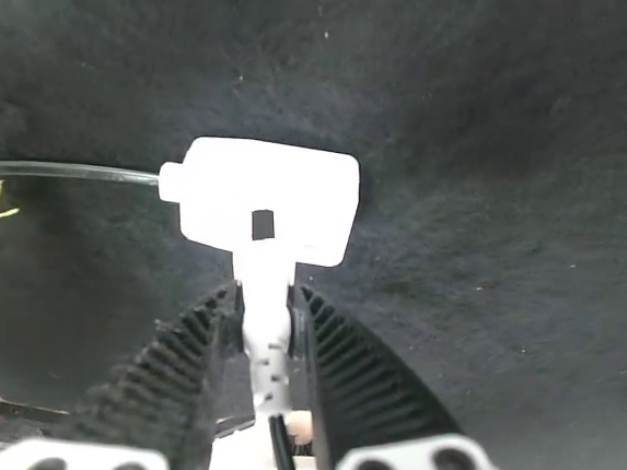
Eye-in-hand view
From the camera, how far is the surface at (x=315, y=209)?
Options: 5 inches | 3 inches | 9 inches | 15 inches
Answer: 5 inches
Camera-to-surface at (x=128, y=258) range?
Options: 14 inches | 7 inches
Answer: 7 inches
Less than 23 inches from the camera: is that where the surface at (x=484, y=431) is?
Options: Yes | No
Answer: Yes
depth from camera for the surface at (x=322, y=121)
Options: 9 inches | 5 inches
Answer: 5 inches
